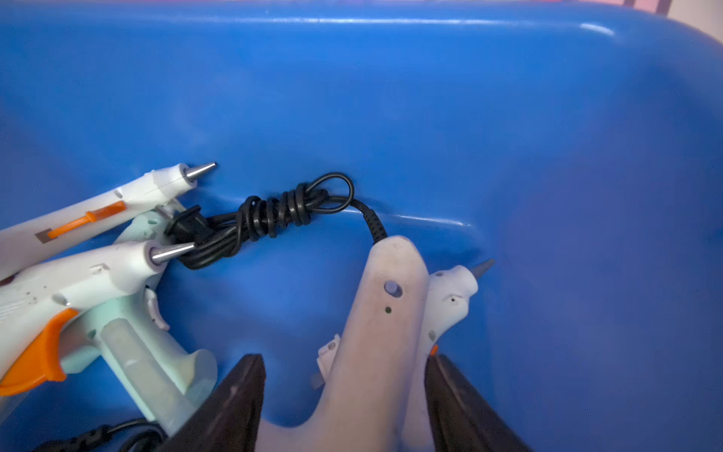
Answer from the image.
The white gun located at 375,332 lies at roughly 11.6 centimetres from the camera.
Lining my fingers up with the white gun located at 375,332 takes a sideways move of 1.1 centimetres to the right.
